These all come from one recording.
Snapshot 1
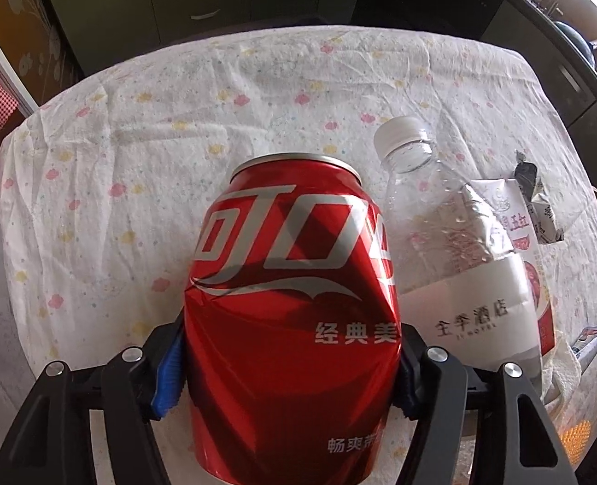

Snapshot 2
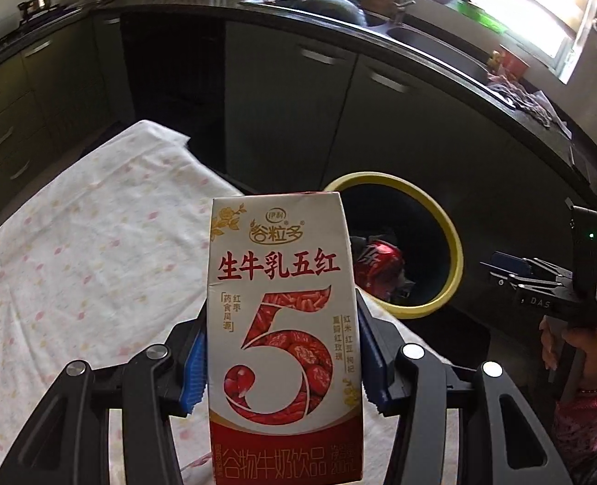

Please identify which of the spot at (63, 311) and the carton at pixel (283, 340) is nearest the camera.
the carton at pixel (283, 340)
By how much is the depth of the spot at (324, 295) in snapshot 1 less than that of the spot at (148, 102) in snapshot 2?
96.1 cm
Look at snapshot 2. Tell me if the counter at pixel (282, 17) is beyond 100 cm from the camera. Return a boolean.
false
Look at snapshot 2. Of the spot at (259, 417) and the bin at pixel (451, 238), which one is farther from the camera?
the bin at pixel (451, 238)
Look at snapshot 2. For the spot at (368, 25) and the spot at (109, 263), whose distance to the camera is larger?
the spot at (368, 25)
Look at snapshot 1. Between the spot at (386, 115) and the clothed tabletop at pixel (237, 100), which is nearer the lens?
the clothed tabletop at pixel (237, 100)
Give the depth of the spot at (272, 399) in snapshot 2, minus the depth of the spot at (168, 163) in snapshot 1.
-6.0 cm
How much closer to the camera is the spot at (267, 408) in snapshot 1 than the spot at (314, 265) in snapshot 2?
3.1 cm
